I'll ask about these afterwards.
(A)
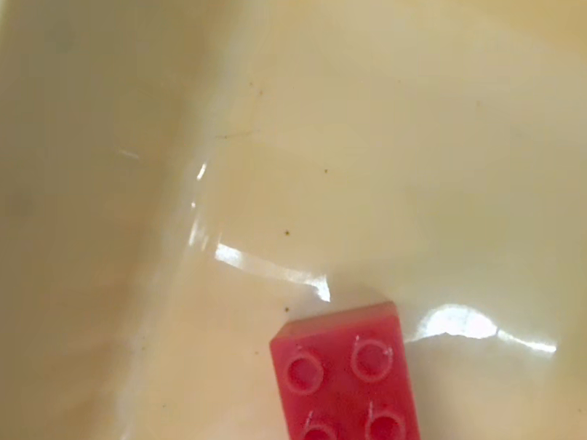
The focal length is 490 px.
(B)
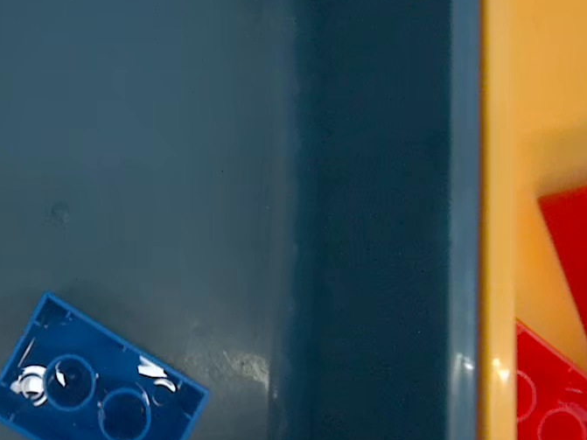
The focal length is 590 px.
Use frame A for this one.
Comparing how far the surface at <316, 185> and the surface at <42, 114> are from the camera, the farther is the surface at <316, 185>.
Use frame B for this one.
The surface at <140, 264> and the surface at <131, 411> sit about 4.1 centimetres from each other.
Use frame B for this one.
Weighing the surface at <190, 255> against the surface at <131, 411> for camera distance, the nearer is the surface at <131, 411>.
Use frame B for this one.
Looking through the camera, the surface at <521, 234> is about 20.2 centimetres away.
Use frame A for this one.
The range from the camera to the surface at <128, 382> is 13.9 centimetres.
